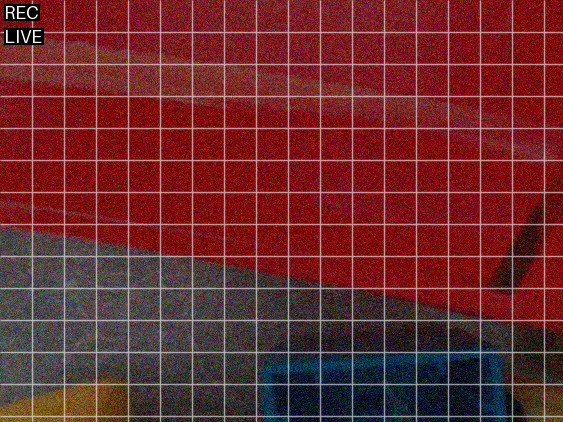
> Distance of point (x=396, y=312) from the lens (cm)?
9.7 centimetres
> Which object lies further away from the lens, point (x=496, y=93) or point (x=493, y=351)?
Point (x=496, y=93)
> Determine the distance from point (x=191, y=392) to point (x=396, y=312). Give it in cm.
3.8 centimetres
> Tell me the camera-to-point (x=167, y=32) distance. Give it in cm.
10.3 centimetres
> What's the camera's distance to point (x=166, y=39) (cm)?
10.3 centimetres
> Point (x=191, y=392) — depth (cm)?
9.8 centimetres
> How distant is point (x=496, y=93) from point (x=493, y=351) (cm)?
4.7 centimetres
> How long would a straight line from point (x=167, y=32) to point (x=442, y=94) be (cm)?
5.1 centimetres
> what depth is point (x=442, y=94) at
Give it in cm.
9.9 centimetres
